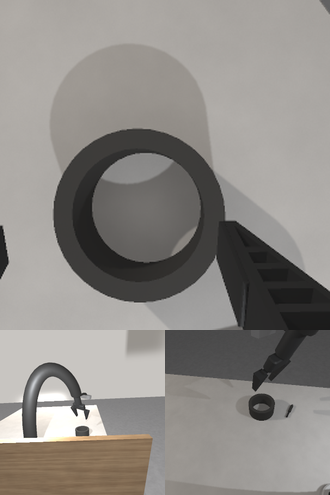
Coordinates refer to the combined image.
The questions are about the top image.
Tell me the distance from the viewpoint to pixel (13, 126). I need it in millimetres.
271 mm

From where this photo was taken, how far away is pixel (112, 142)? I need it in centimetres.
21.8 cm

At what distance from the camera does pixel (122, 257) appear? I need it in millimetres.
262 mm

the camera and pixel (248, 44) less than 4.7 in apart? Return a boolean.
false

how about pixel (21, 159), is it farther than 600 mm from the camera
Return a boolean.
false

